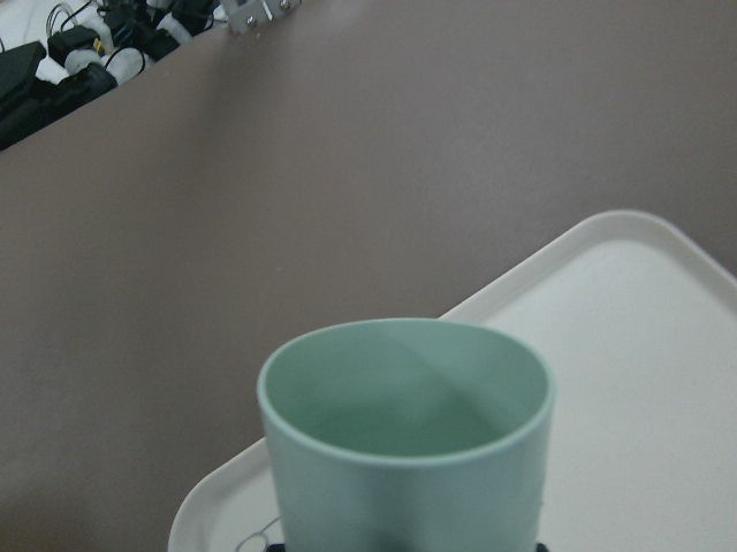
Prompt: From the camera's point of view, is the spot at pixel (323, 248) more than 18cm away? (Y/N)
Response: Y

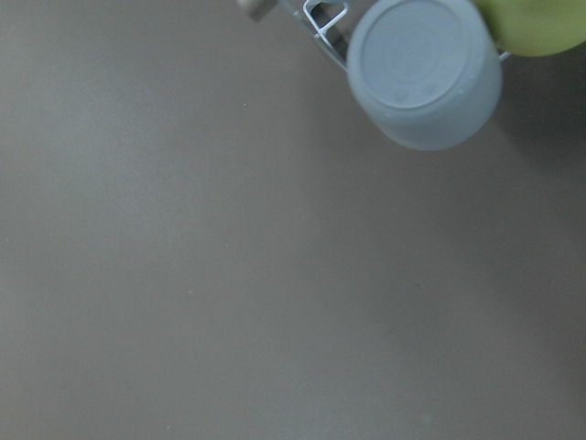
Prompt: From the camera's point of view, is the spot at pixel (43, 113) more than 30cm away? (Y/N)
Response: Y

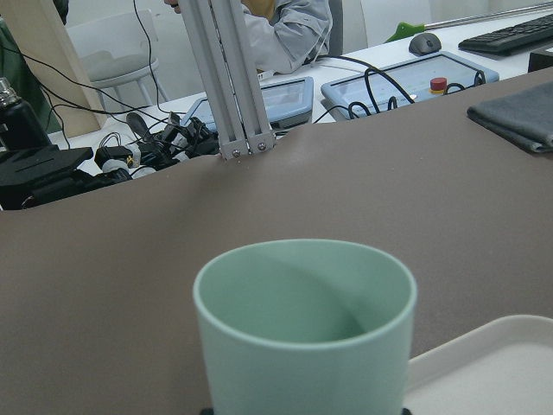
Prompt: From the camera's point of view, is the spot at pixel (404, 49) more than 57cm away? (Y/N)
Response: Y

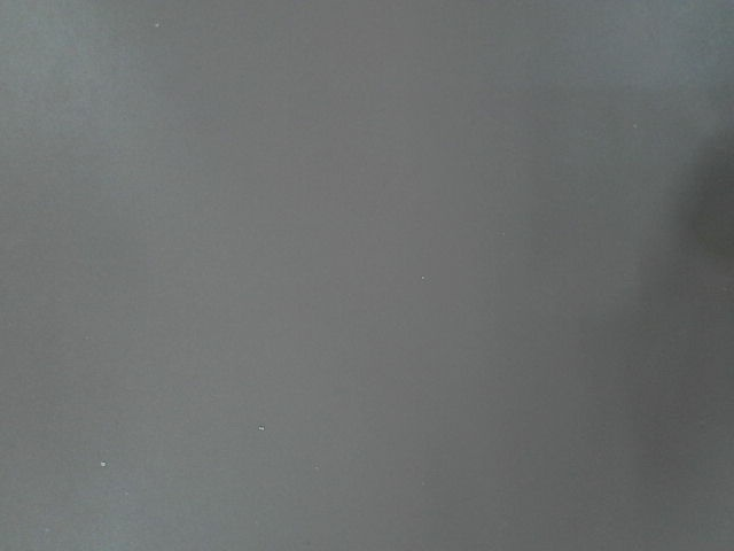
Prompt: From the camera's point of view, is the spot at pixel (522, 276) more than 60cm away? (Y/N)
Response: N

